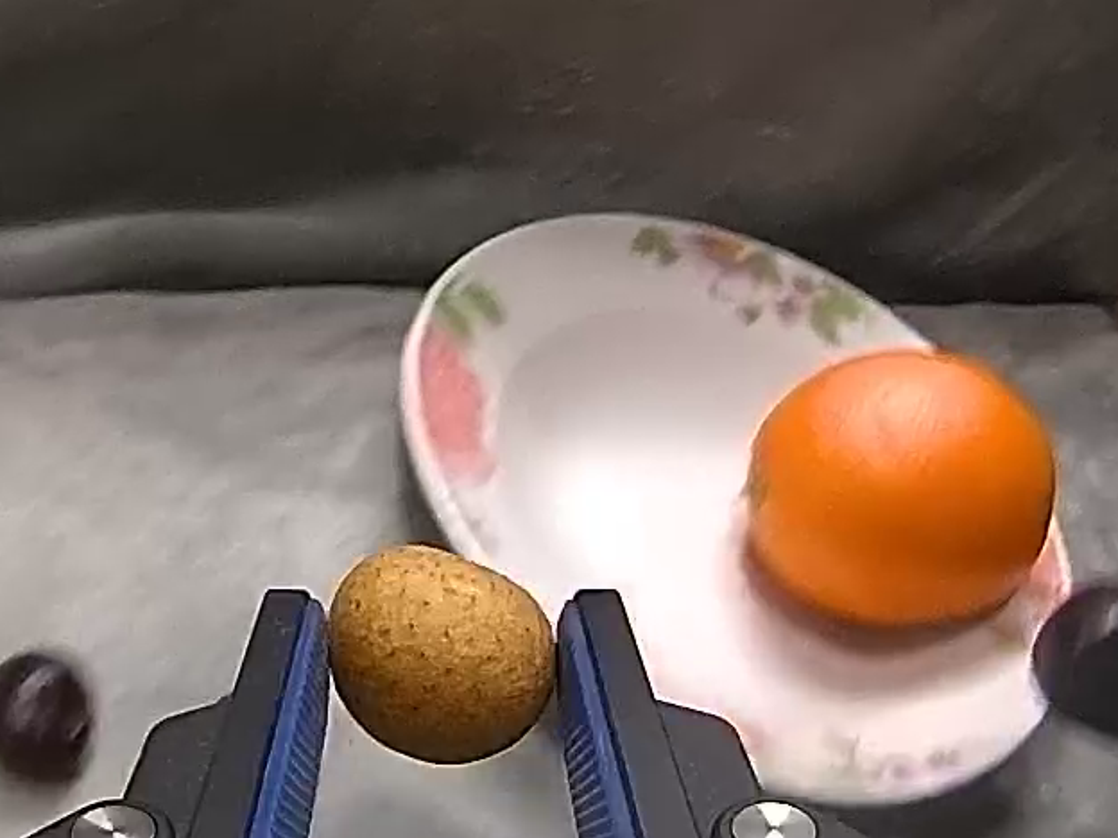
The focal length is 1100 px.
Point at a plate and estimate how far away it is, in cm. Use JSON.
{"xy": [599, 373], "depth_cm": 28.6}
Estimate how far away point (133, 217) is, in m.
0.283
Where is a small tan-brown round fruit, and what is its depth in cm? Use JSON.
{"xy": [439, 649], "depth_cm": 11.4}
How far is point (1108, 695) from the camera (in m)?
0.136
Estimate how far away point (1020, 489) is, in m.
0.219
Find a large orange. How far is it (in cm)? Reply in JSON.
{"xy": [896, 487], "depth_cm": 21.9}
